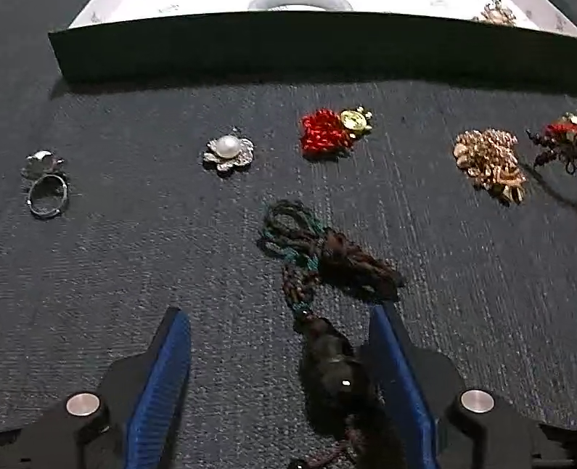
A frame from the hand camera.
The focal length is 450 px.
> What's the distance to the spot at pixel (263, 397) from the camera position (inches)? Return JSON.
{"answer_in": 4.8}
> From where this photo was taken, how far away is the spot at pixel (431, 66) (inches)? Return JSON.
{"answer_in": 8.6}
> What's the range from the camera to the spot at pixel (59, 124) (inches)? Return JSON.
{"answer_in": 7.8}
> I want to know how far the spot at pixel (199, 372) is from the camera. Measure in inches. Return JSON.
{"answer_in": 4.9}
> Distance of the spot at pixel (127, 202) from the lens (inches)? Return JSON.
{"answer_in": 6.6}
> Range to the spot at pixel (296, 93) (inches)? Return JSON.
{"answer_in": 8.3}
